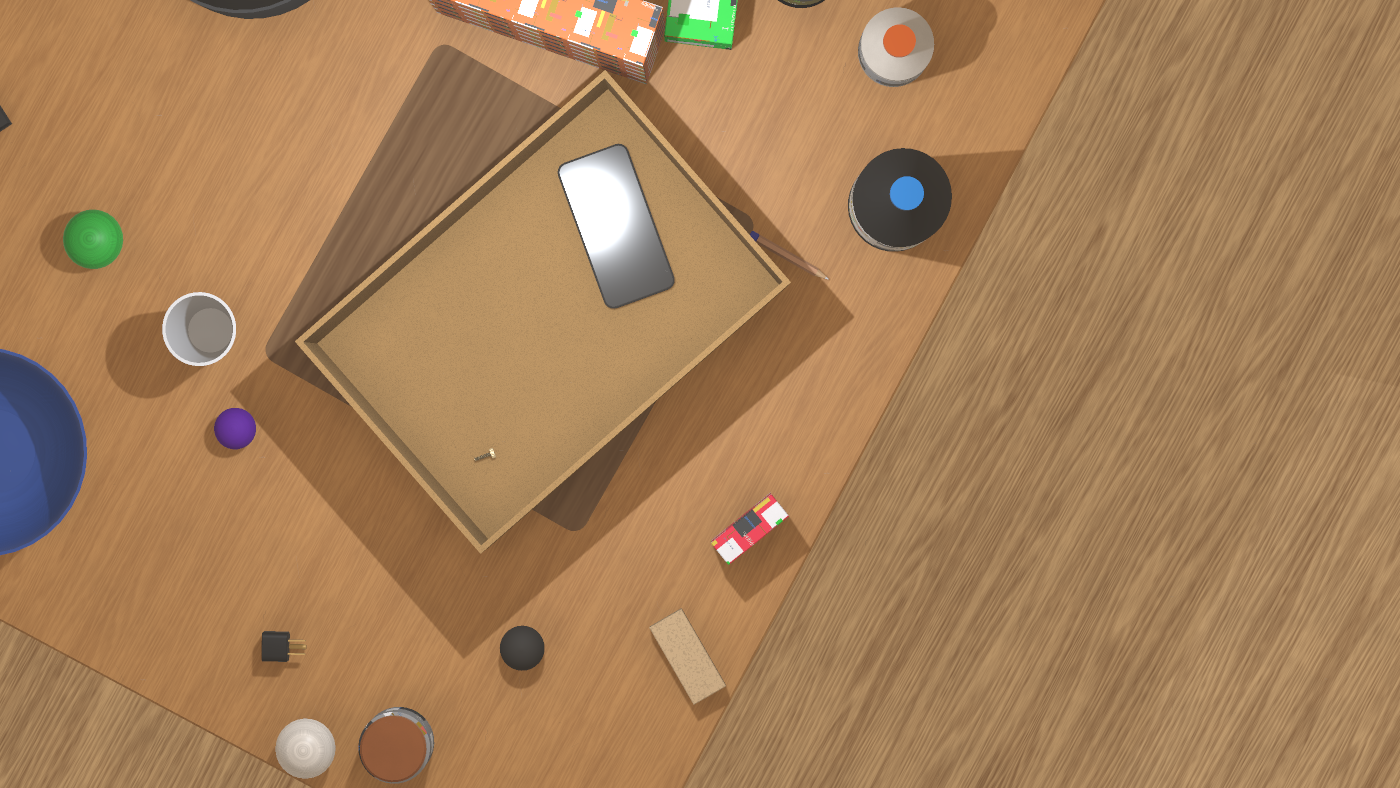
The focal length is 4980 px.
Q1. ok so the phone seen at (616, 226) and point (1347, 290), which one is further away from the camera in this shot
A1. Point (1347, 290) lies farther out.

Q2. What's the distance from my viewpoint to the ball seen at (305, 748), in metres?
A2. It's roughly 4.70m from the lens.

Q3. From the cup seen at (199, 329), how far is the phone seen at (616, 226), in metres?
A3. Looks like 0.41m.

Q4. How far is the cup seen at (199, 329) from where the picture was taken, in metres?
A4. Close to 4.75m.

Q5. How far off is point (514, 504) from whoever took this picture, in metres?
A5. Around 4.75m.

